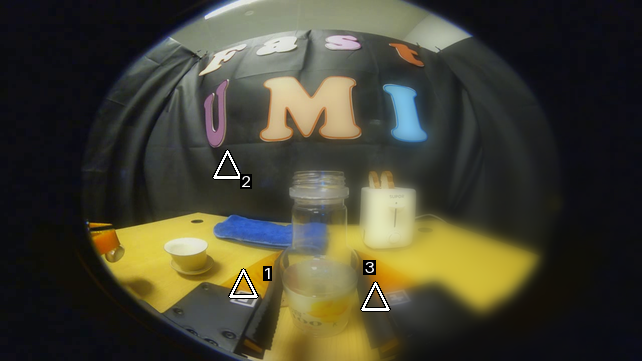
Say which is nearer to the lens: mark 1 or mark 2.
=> mark 1
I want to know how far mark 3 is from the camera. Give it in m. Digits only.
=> 0.065
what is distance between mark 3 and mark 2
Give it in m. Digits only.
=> 0.645
